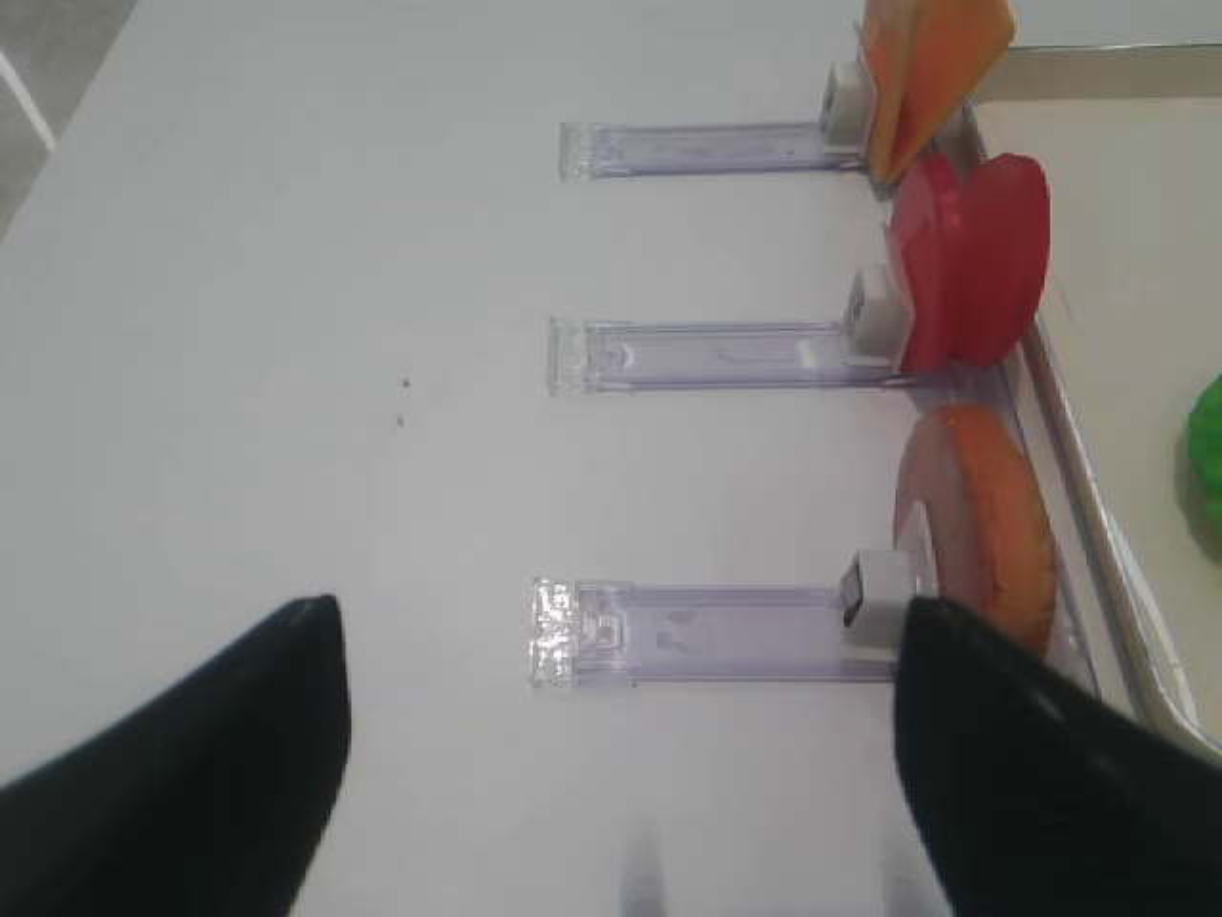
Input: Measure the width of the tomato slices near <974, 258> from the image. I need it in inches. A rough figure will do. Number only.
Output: 2
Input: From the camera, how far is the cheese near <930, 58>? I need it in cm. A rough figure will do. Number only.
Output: 42
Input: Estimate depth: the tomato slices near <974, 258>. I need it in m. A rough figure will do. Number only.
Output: 0.34
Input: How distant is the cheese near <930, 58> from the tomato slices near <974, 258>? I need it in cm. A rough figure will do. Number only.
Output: 13
